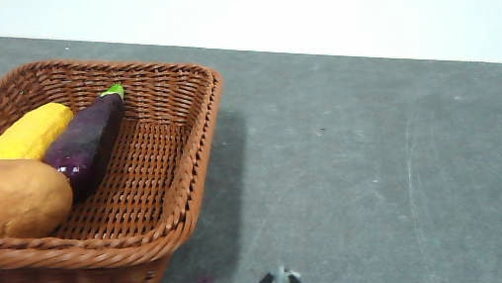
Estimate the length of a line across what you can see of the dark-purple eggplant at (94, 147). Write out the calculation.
Actual size ≈ 4.1 cm
Endpoints: (68, 126), (109, 159)
Size in the image = √((109 − 68)² + (159 − 126)²) = 53 px
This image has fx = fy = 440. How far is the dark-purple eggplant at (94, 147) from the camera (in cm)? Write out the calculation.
Distance = focal length × actual size ÷ size in the image = 440 × 4.1 ÷ 53 = 34.0 cm
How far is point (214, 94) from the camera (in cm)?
39.4
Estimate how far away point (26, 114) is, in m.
0.37
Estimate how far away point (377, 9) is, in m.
0.67
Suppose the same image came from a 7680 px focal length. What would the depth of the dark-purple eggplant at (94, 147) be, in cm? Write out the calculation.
Distance = focal length × actual size ÷ size in the image = 7680 × 4.1 ÷ 53 = 594.1 cm
